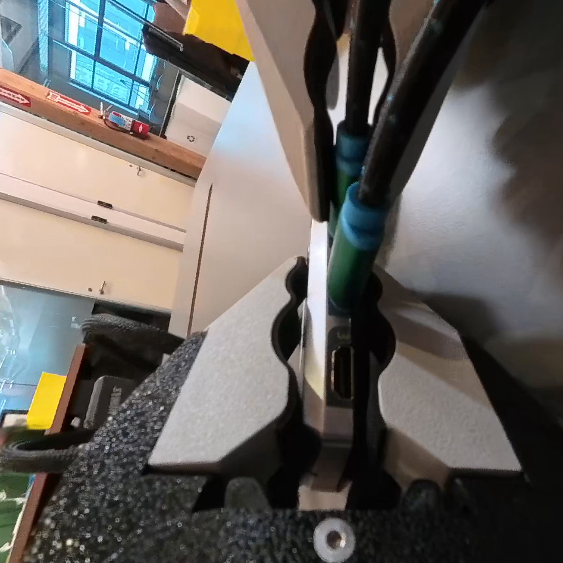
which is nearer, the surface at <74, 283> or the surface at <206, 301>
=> The surface at <206, 301>
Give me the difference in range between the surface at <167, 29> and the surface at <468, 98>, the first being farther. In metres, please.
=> 1.75m
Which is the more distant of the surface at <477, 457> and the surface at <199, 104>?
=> The surface at <199, 104>
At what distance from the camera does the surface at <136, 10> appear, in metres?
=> 4.95m
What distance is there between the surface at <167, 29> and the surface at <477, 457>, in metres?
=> 2.29m
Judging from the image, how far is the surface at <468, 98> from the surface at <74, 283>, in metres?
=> 4.44m
